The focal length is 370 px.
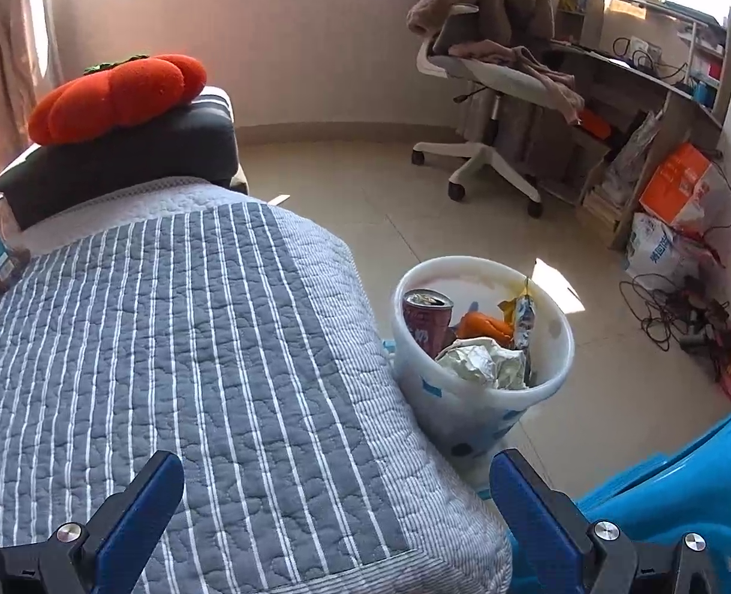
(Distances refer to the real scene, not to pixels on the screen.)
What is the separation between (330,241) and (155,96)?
0.400 m

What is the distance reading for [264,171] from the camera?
51.04 inches

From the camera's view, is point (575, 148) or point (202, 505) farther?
point (575, 148)

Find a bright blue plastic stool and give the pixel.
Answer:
[725,485]

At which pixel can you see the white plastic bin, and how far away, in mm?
(462, 413), 309 mm

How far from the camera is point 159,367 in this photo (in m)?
0.297

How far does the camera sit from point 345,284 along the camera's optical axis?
0.411m

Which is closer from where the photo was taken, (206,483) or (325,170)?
(206,483)

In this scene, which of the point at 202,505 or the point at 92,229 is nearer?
the point at 202,505

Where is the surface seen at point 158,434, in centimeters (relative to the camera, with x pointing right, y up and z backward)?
(-16.7, -10.6, -24.8)

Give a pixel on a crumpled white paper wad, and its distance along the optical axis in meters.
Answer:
(480, 368), 0.272 meters

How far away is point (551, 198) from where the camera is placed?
1.458 metres

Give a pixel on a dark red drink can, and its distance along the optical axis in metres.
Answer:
(427, 317), 0.322 metres

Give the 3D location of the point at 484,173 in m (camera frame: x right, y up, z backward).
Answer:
(0.527, 0.556, -1.524)

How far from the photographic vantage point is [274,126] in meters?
1.535

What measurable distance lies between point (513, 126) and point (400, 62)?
596 millimetres

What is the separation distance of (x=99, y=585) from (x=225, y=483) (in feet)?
0.678

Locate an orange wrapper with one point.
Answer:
(483, 326)

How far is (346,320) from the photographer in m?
0.362

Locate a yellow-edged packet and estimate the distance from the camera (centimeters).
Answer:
(523,314), 34.5 centimeters

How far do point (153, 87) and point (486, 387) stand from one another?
63.8cm

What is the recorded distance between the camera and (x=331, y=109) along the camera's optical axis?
1572 millimetres

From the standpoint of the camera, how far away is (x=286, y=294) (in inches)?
15.04
